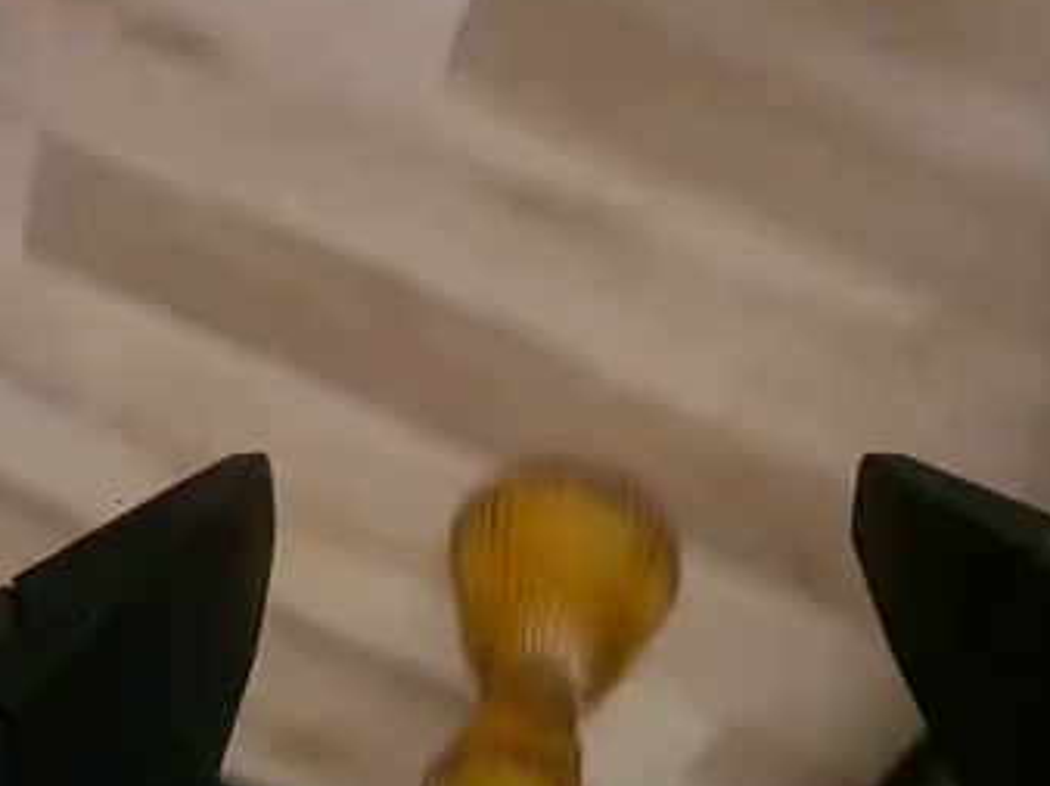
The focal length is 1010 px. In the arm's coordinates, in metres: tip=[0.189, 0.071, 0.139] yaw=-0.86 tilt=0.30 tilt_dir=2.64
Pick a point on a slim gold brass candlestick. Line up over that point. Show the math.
Slim gold brass candlestick: pixel (563, 545)
Spot straight below the gripper: (706, 112)
Error right in the picture ≈ -0.026 m
Error up in the picture ≈ -0.124 m
Picture right, in the arm's axes = (cos(yaw), sin(yaw)) = (cos(-0.86), sin(-0.86)) = (0.652, -0.758)
Picture up, in the arm's axes = (-sin(yaw), cos(yaw)) = (0.758, 0.652)
Move = error right * picture right + error up * picture up = -0.026 * (0.652, -0.758) + (-0.124) * (0.758, 0.652) = (-0.111, -0.061) m
Goal = tip + move = (0.189, 0.071) + (-0.111, -0.061) = (0.078, 0.010) m
Length of the move = sqrt((-0.111)^2 + (-0.061)^2) = 0.127 m
Lined up to begin with (within 0.02 m)? 0.127 >= 0.02, so no
